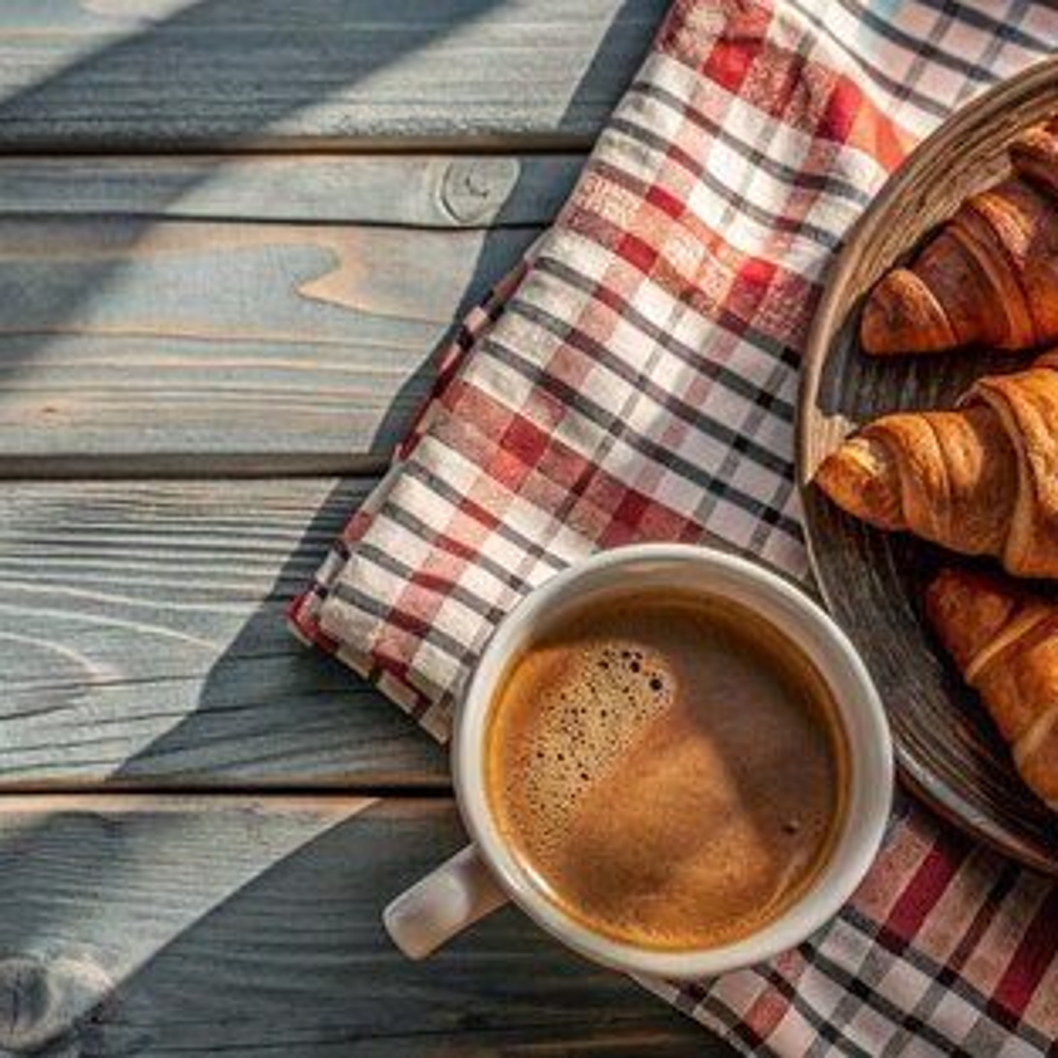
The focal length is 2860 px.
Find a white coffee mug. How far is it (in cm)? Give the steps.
Location: (518, 883)
Endpoints: (383, 917), (856, 654)
Size in the image = sqrt((856 - 383)**2 + (917 - 654)**2) = 541 px
Actual size ~ 11.2 cm
Distance = focal length * actual size / size in the image = 2860 * 11.2 / 541 = 59.2 cm
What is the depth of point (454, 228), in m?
0.683
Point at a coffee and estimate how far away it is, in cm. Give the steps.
Location: (667, 768)
Endpoints: (522, 654), (809, 883)
Size in the image = sqrt((809 - 522)**2 + (883 - 654)**2) = 367 px
Actual size ~ 7.8 cm
Distance = focal length * actual size / size in the image = 2860 * 7.8 / 367 = 60.8 cm
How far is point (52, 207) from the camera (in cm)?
68.6
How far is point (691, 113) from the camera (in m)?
0.666
